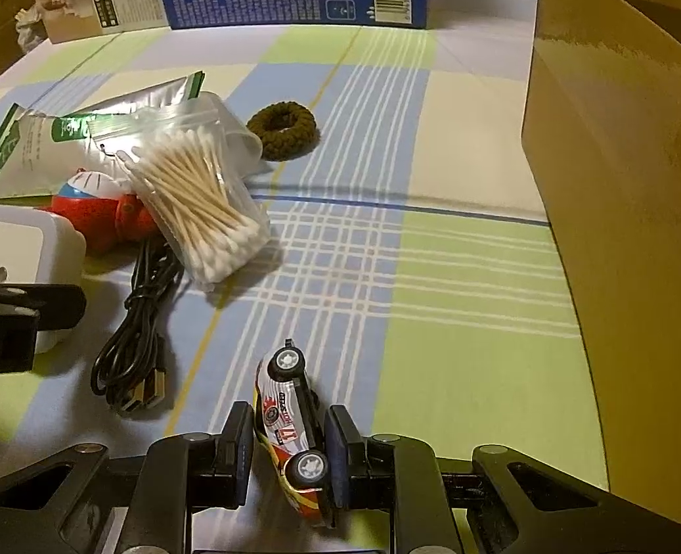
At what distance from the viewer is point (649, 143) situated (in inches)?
5.13

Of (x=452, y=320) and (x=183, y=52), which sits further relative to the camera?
(x=183, y=52)

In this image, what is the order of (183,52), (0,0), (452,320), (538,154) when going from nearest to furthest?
(452,320)
(538,154)
(183,52)
(0,0)

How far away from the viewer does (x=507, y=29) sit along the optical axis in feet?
1.45

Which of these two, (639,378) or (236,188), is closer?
(639,378)

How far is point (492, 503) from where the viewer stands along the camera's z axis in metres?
0.08

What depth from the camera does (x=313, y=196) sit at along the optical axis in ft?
0.88

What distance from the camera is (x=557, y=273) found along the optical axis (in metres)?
0.23

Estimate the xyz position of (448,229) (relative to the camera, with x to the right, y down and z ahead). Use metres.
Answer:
(0.056, -0.025, 0.249)

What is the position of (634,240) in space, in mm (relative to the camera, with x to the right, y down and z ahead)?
(101, -13, 147)

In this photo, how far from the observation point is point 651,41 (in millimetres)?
117

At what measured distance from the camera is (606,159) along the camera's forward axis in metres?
0.17

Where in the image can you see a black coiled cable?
(138, 343)

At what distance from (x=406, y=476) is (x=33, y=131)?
12.18 inches

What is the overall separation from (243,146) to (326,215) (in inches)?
2.53

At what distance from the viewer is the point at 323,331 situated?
0.683 ft

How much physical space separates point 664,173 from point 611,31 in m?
0.06
